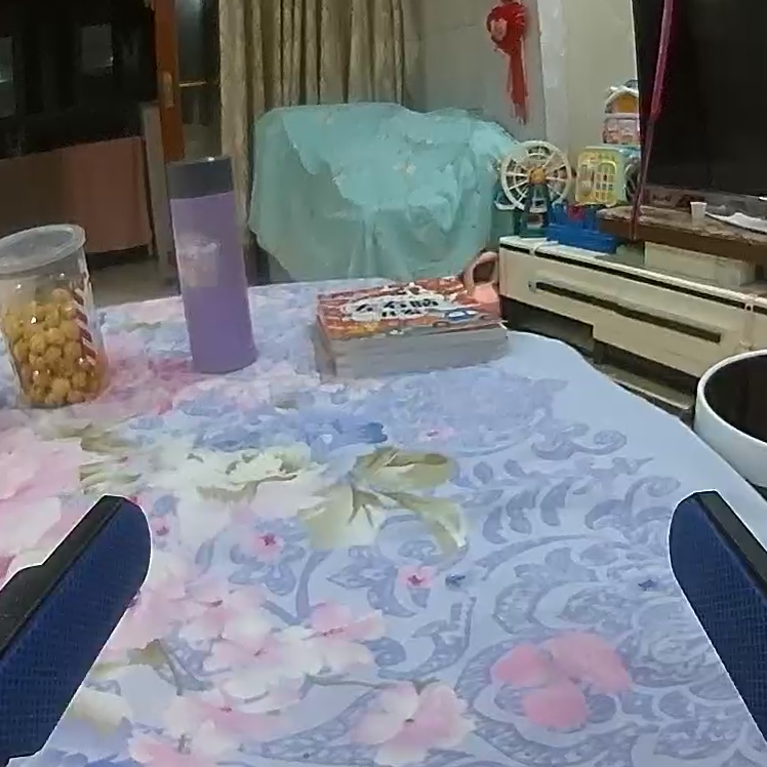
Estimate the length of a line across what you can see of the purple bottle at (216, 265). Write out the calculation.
Real size ≈ 6.1 cm
Endpoints: (177, 271), (244, 261)
Size in the image = √((244 − 177)² + (271 − 261)²) = 68 px
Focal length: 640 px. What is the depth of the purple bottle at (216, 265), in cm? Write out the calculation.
Distance from the camera = focal length × real size / size in the image = 640 × 6.1 / 68 = 57.4 cm
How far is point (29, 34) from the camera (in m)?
2.839
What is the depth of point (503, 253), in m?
2.102
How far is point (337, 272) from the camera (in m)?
2.073
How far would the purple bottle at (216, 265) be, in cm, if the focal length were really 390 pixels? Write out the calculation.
Distance from the camera = focal length × real size / size in the image = 390 × 6.1 / 68 = 35.0 cm
